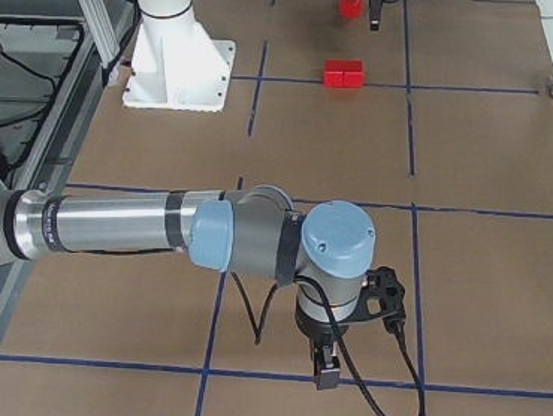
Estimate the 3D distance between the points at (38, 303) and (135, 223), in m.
0.533
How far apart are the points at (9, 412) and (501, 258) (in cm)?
99.0
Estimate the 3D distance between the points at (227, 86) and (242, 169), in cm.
28.1
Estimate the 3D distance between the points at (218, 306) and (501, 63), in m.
1.016
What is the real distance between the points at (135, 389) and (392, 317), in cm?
56.0
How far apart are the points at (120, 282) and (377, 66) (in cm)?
87.8
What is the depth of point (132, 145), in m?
1.346
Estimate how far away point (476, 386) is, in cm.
100.6
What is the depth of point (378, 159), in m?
1.317
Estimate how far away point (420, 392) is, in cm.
100.0
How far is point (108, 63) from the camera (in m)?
1.435
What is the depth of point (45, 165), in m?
2.323
